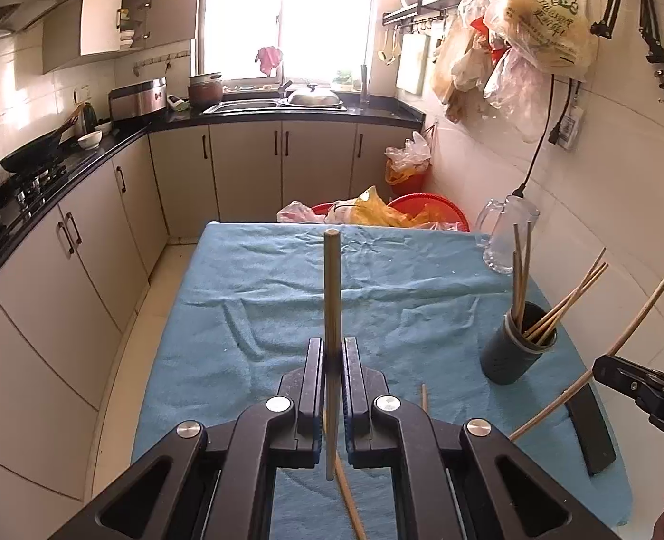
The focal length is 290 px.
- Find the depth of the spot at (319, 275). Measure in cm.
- 49.2 cm, roughly.
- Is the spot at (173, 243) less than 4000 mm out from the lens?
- yep
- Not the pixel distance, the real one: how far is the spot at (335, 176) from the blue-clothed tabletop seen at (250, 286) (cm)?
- Straight line: 116.5 cm.
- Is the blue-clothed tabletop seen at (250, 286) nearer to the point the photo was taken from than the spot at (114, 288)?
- yep
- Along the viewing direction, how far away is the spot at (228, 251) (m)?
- Somewhere near 0.521 m.
